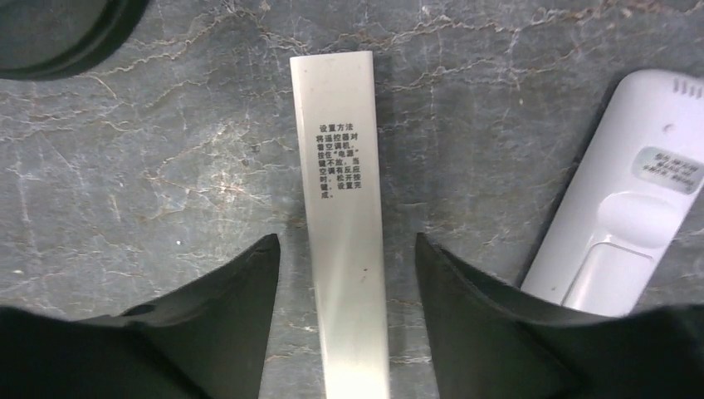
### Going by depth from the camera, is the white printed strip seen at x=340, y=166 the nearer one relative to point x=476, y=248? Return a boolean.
true

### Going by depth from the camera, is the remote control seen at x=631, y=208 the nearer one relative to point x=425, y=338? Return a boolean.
true

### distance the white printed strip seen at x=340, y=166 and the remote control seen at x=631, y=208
about 11.5 centimeters

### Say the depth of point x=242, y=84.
about 15.0 centimeters

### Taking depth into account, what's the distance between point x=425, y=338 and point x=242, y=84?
about 14.6 centimeters

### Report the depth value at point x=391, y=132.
about 15.4 centimeters

